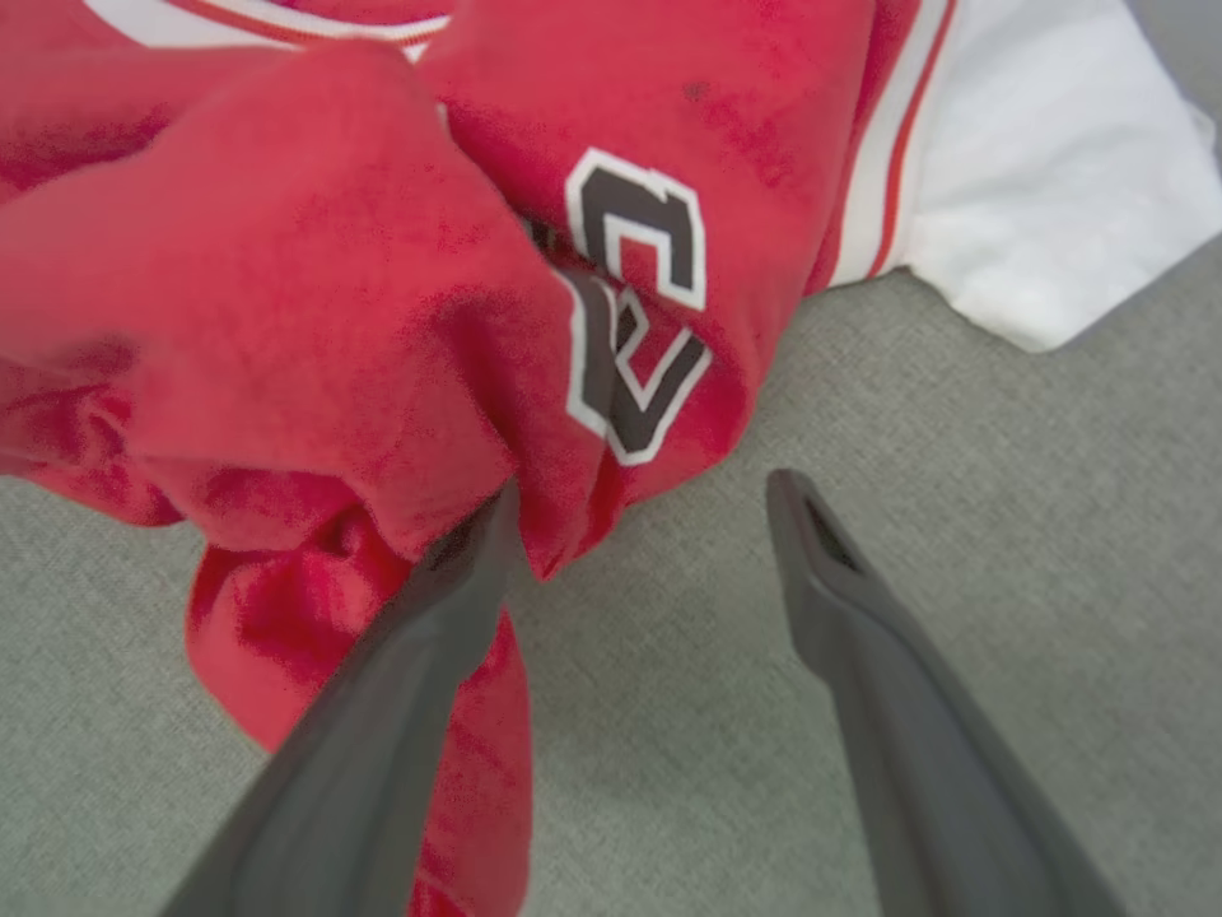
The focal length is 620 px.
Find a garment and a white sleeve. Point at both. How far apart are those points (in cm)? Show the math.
Garment: at (273, 282), depth ≈ 6.9 cm
White sleeve: at (1076, 195), depth ≈ 13.6 cm
Difference across the image ≈ 14.5 cm
Depth difference = 13.6 - 6.9 = 6.7 cm
Total distance = sqrt(difference across the image^2 + depth difference^2) = sqrt(14.5^2 + 6.7^2) = 16.0 cm
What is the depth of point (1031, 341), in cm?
15.0
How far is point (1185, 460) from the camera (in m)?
0.15
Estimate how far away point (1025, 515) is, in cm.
14.9
